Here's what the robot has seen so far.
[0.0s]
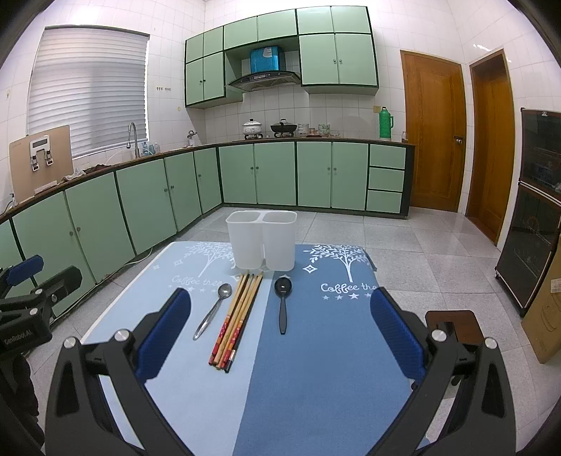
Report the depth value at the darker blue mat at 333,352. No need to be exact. 0.3 metres.
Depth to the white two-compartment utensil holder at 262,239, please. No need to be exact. 0.5 metres.
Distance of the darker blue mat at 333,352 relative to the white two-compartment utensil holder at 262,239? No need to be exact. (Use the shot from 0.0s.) 0.3 metres.
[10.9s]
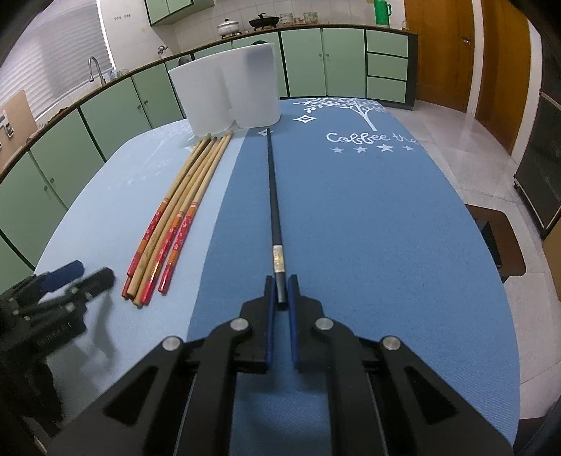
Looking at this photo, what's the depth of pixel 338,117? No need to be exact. 0.3 metres.
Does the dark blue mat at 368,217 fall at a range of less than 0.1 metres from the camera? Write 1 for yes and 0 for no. 0
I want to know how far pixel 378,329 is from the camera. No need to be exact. 0.1 metres.
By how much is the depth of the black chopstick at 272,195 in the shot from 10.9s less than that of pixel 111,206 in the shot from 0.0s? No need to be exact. 1.0 metres.
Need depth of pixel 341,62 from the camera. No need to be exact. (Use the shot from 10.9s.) 1.4 metres.
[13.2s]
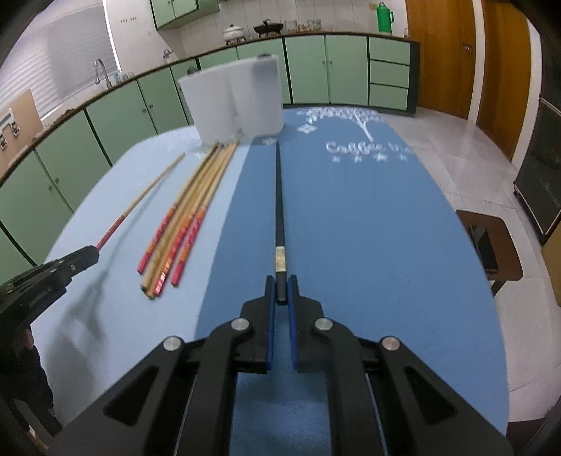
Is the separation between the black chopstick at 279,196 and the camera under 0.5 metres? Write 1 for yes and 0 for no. 1
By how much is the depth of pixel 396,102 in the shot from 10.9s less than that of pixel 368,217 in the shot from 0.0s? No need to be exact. 0.6 metres.
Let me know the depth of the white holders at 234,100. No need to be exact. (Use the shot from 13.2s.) 0.3 metres.
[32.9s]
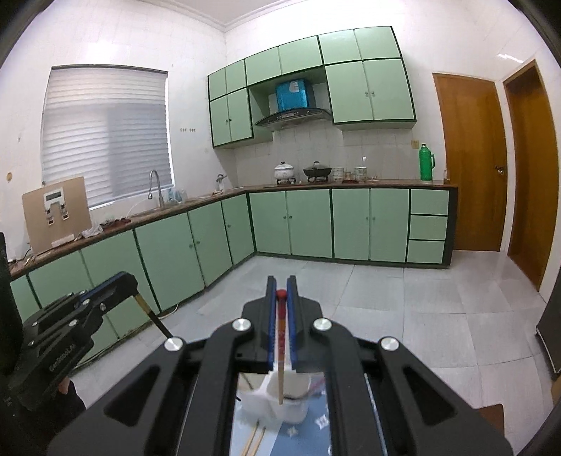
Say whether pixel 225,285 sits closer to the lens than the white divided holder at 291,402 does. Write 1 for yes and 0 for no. 0
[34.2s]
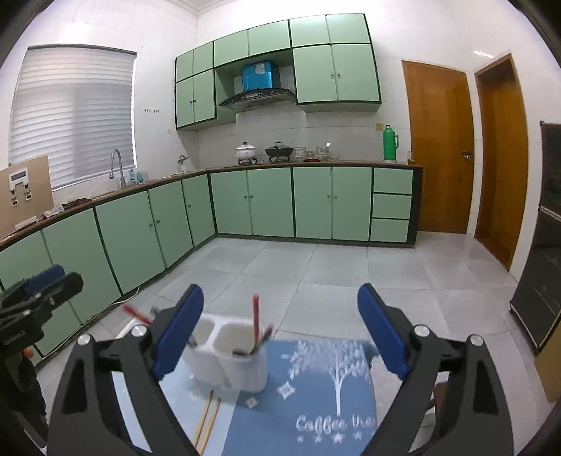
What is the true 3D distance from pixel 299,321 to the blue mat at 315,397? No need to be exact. 0.9 metres.
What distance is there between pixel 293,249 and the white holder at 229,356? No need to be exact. 1.8 metres.
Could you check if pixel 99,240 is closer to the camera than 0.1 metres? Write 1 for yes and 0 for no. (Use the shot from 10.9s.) 0
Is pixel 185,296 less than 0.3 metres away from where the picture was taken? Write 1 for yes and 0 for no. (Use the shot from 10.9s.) 1
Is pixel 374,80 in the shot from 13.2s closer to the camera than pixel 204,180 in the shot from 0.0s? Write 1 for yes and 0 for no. 1
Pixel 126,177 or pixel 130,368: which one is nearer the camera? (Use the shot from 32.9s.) Pixel 130,368.
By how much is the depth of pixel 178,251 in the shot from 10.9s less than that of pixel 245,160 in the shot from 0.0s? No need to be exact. 2.2 metres.
